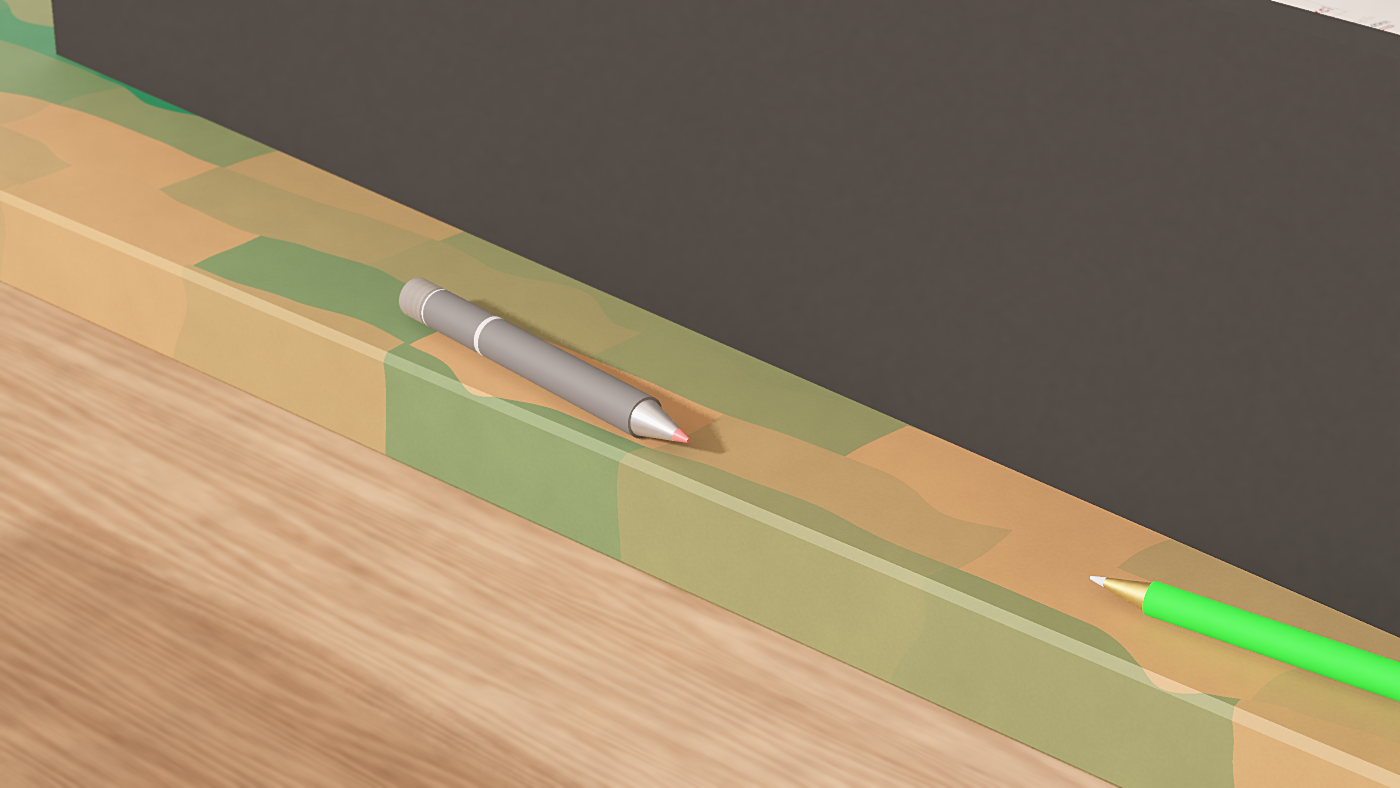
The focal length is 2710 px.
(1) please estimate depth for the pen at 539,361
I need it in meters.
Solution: It's roughly 0.65m from the lens.
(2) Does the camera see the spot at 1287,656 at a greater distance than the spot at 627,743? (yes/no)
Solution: no
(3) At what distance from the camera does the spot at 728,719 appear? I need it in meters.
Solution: 2.08m from the camera.
